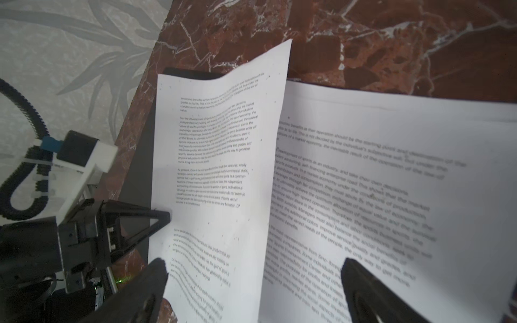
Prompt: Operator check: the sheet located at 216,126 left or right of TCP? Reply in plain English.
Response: The lateral correction needed for the sheet located at 216,126 is to the left.

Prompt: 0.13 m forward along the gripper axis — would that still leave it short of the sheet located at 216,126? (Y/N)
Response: Y

